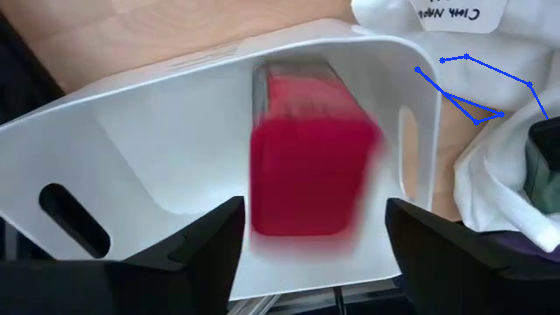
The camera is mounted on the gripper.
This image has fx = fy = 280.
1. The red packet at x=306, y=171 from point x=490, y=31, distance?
Around 13.1 cm, point to point.
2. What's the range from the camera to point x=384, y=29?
15.5 cm from the camera.
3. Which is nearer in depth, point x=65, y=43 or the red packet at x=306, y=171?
Going with the red packet at x=306, y=171.
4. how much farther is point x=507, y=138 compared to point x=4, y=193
Approximately 3.2 cm.
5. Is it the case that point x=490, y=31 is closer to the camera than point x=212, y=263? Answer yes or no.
no
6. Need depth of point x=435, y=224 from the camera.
I'd estimate 7.8 cm.
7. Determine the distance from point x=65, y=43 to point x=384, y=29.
Straight line: 18.6 cm.
